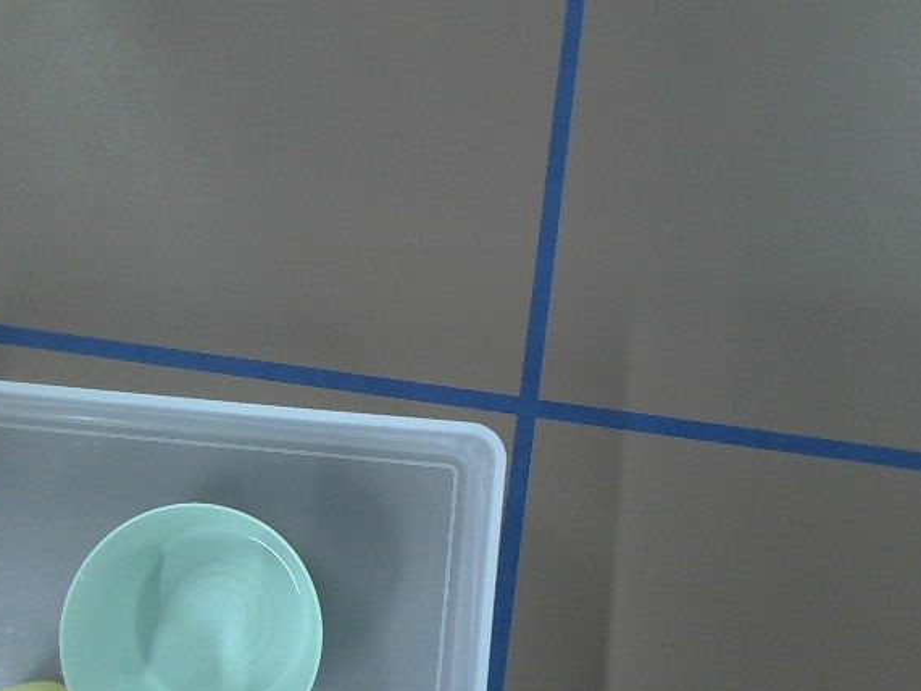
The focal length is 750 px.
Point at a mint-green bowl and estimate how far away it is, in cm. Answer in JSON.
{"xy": [192, 635], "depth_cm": 38.2}
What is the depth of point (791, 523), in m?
0.395
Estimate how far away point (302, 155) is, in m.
0.413
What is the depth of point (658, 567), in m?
0.391
